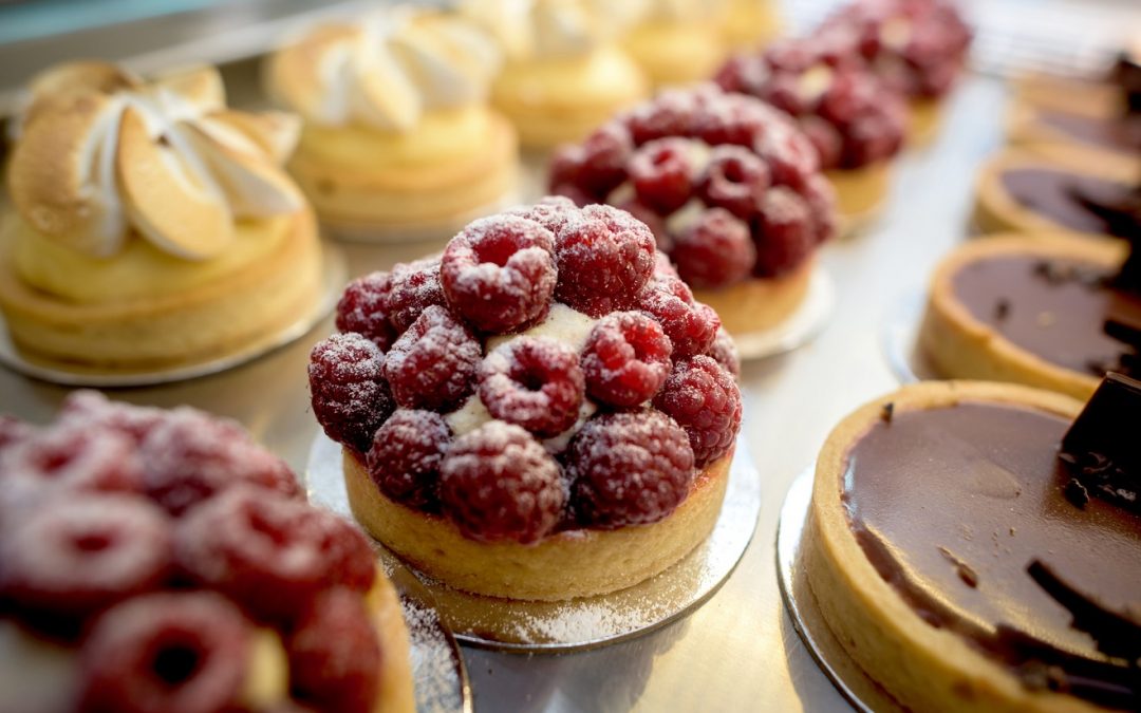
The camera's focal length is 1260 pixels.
**Question:** Would you say the lemon meringue tart near (x=397, y=119) is wider than 0.043 m?
**Answer:** yes

**Question:** Need to know how long the meringue swirl near (x=145, y=162) is before moving on. Use m. Answer in a sentence.
**Answer:** My estimate is 0.069 m.

**Question:** For a two-finger grasp, how wide is the raspberry tart near (x=531, y=407)? Use m. Answer in a sentence.
**Answer:** It measures about 0.082 m.

**Question:** Determine the distance from the lemon meringue tart near (x=397, y=119) to the raspberry near (x=268, y=552). Use m. Answer in a sentence.
**Answer:** It's about 0.217 m.

